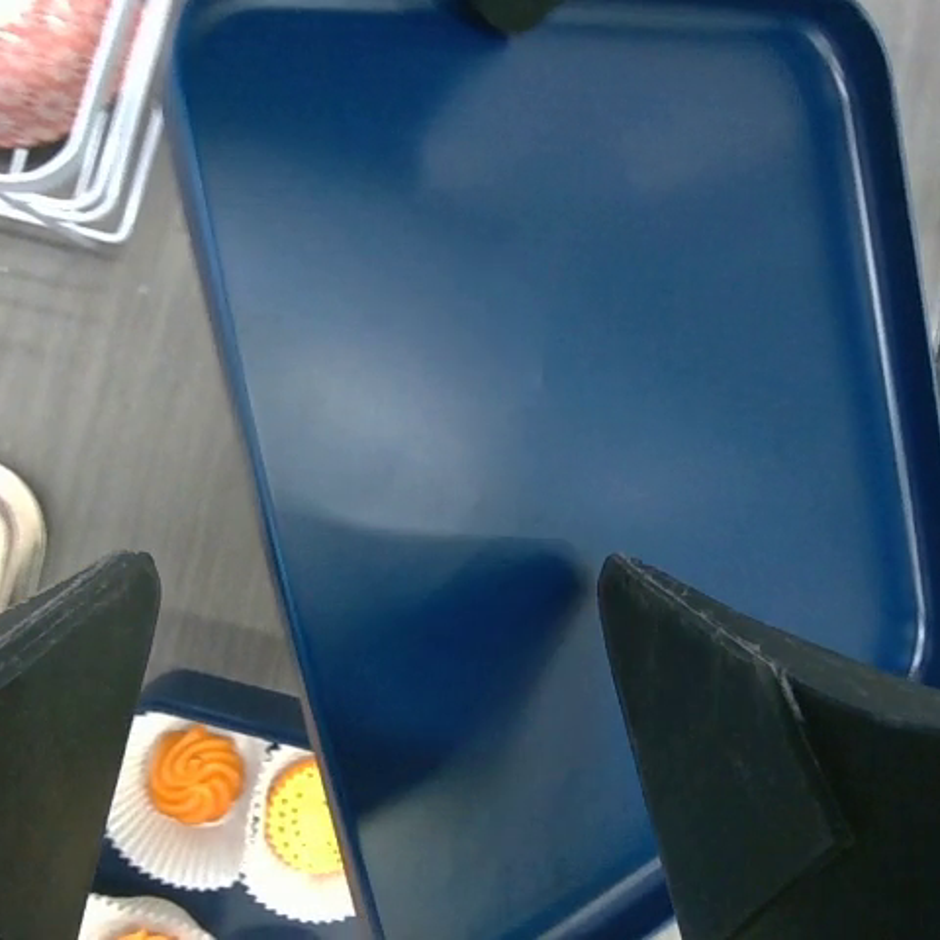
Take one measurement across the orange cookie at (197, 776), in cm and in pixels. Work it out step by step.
Actual span ≈ 4.0 cm
Edge pixels: (153, 758), (240, 795)
Apparent span = √((240 - 153)² + (795 - 758)²) = 95 px
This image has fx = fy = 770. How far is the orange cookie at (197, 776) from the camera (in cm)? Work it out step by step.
Distance from the camera = focal length · actual span / apparent span = 770 · 4.0 / 95 = 32.4 cm
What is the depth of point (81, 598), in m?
0.116
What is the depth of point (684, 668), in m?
0.108
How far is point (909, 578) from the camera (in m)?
0.212
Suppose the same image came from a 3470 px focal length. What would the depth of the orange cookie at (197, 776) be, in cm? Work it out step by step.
Distance from the camera = focal length · actual span / apparent span = 3470 · 4.0 / 95 = 146.1 cm
